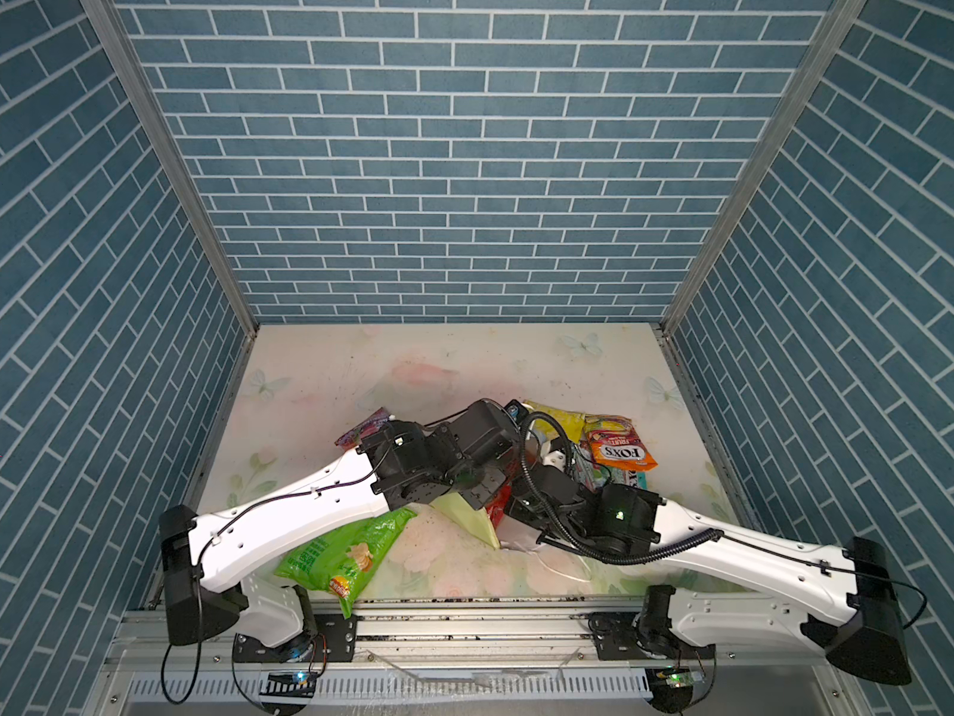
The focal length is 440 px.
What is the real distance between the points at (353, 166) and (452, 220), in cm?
24.8
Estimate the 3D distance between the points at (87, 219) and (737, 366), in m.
1.29
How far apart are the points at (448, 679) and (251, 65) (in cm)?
111.0
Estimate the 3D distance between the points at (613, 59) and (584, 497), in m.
0.75
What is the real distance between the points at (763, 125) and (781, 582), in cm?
86.1
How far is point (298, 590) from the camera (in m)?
0.67
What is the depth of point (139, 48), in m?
0.76
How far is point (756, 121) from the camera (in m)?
0.86
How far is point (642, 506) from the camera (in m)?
0.52
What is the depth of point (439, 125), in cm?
85.8
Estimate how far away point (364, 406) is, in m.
1.06
